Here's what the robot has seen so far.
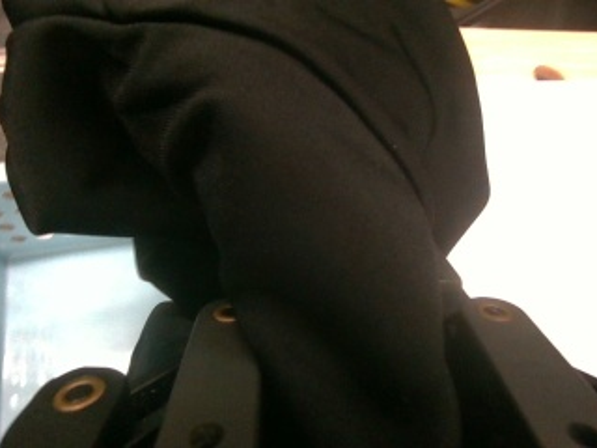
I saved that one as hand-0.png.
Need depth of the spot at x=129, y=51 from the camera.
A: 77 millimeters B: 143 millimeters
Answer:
A
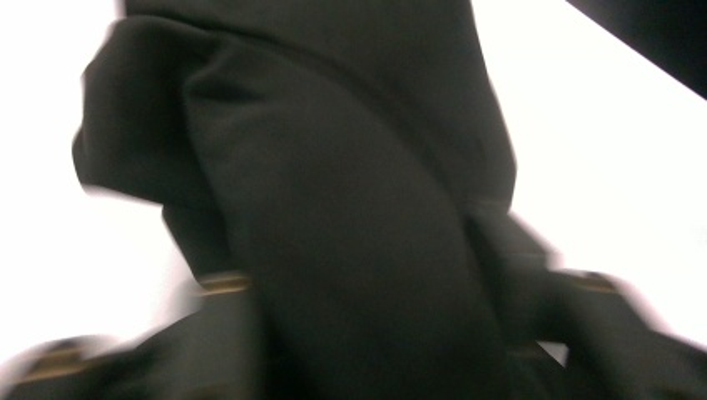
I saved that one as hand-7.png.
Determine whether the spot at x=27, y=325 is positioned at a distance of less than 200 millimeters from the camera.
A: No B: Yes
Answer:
B
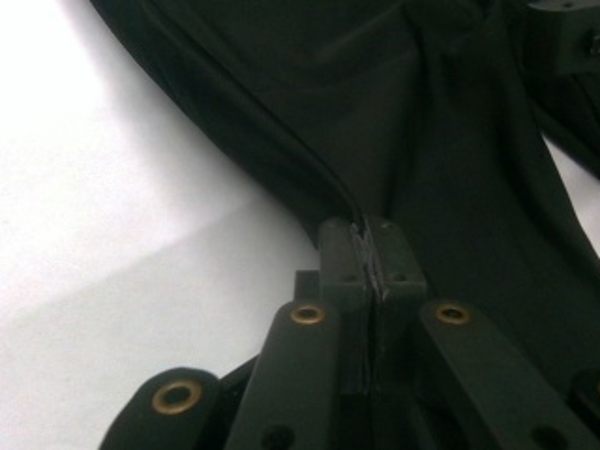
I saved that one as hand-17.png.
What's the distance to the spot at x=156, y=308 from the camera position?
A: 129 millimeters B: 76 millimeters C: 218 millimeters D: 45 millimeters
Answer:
A
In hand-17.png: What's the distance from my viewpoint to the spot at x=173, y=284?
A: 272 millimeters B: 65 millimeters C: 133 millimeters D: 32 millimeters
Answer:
C
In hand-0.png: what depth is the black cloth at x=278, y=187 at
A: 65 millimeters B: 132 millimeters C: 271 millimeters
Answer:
A
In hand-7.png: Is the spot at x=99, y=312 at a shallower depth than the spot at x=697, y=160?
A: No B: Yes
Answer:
B
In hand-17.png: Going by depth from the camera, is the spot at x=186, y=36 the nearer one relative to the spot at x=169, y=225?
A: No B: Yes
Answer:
A
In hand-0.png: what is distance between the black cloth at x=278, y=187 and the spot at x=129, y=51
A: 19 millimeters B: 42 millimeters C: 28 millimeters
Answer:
B
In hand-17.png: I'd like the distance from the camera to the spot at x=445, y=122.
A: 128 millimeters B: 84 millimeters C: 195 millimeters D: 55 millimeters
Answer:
C
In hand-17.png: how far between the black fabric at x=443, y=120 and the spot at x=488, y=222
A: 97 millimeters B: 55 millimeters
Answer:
B
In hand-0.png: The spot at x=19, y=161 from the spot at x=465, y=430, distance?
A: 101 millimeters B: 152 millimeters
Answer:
A
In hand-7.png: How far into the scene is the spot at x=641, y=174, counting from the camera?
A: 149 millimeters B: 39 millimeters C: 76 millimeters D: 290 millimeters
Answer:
D
